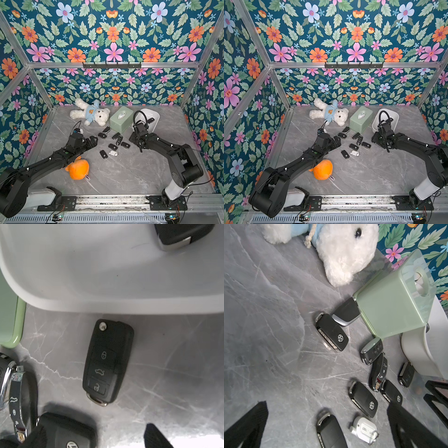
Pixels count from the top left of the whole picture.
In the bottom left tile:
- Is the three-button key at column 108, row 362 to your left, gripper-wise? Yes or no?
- No
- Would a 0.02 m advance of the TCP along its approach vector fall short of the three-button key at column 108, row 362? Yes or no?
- Yes
